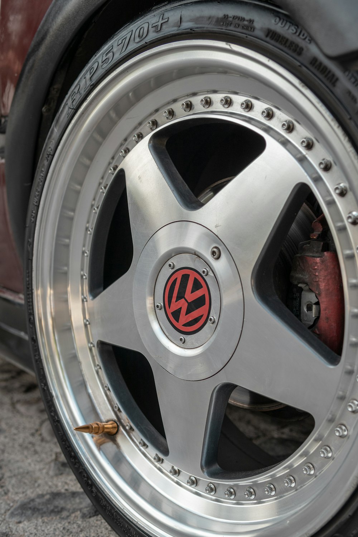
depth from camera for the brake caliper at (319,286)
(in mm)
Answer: about 594 mm
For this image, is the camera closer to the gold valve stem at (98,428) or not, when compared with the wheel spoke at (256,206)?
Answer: no
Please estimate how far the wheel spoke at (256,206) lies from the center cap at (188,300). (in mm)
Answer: about 108 mm
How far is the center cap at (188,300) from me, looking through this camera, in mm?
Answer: about 634 mm
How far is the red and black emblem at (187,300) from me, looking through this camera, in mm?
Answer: about 636 mm
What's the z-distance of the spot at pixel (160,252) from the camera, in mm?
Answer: about 654 mm
